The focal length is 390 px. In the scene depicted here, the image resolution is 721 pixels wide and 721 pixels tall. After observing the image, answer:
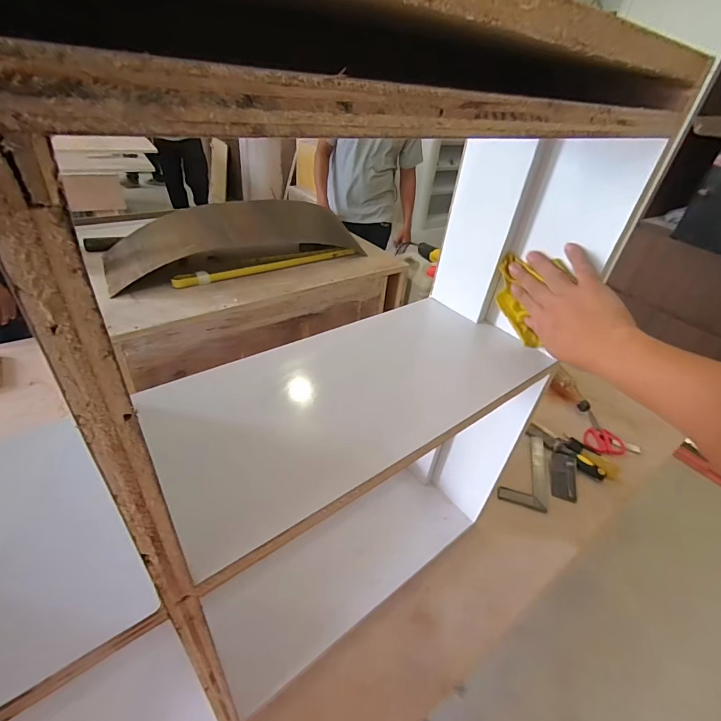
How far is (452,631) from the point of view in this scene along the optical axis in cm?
61.2

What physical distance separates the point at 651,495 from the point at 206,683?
1.407m

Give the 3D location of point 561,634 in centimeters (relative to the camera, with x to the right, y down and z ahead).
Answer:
(63.6, 86.7, 122.0)

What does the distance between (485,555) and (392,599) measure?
0.196m

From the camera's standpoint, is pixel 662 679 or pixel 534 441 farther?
pixel 662 679

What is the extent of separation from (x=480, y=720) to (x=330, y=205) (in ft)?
6.983

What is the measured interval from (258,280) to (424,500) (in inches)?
24.78

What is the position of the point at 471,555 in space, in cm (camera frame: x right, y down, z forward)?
(20.0, 35.3, 69.8)

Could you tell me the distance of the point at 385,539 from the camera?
2.235ft

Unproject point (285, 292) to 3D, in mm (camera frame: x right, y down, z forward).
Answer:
(-177, -160, 912)

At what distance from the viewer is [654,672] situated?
1.125m

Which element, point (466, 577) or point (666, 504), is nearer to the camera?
point (466, 577)

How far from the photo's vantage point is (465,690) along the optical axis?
3.726 feet

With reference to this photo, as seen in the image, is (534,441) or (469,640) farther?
(534,441)

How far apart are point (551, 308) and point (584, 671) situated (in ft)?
4.315

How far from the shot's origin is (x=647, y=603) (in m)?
1.186

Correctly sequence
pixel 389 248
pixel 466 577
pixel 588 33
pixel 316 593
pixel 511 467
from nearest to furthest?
1. pixel 588 33
2. pixel 316 593
3. pixel 466 577
4. pixel 511 467
5. pixel 389 248

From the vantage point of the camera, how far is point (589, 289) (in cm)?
42.9

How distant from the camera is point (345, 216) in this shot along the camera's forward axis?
79.85 inches

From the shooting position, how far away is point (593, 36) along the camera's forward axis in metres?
0.216

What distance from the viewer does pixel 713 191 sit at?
185.7 cm

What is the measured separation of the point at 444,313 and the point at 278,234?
621mm

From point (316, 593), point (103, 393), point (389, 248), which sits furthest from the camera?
point (389, 248)
